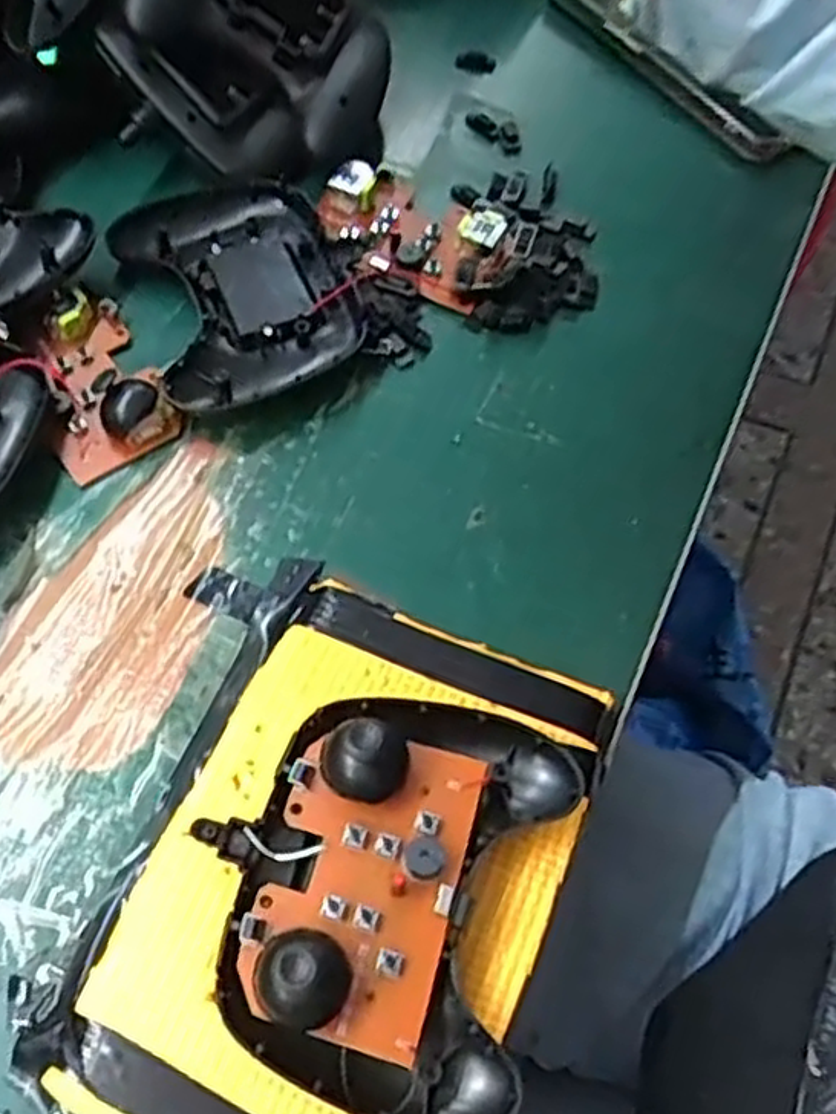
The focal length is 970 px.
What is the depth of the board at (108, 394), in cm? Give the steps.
Edge pixels: (58, 299), (145, 456)
Actual size ≈ 7.4 cm
Size in pixels = √((145 − 58)² + (456 − 299)²) = 179 px
Depth = focal length × actual size / size in pixels = 970 × 7.4 / 179 = 40.1 cm
